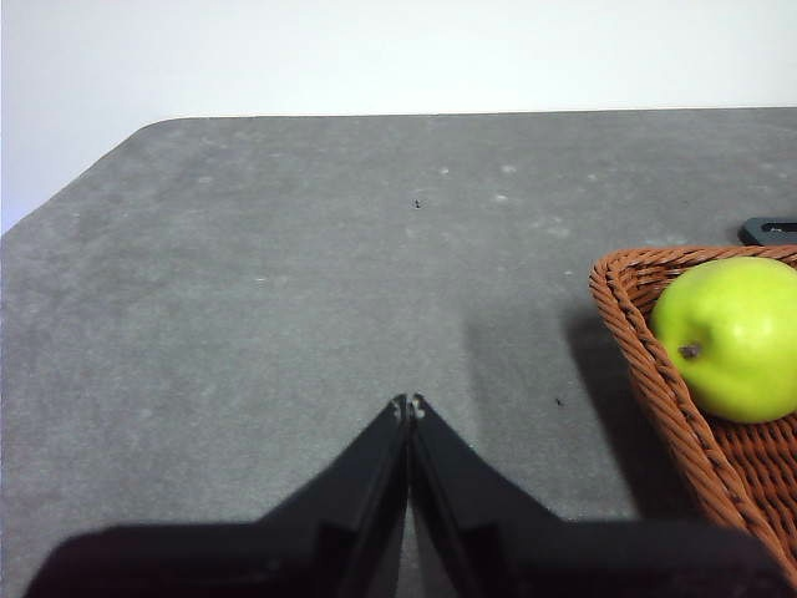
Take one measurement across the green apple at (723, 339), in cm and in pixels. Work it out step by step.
Real size ≈ 6.9 cm
Edges: (723, 259), (723, 416)
Size in pixels = 416 - 259 = 157 px
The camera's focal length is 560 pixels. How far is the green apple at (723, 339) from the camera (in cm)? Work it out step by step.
Depth = focal length * real size / size in pixels = 560 * 6.9 / 157 = 24.6 cm
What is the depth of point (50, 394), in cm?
31.1
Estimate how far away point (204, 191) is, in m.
0.538
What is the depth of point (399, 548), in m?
0.123
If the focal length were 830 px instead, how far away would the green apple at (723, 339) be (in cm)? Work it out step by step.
Depth = focal length * real size / size in pixels = 830 * 6.9 / 157 = 36.5 cm
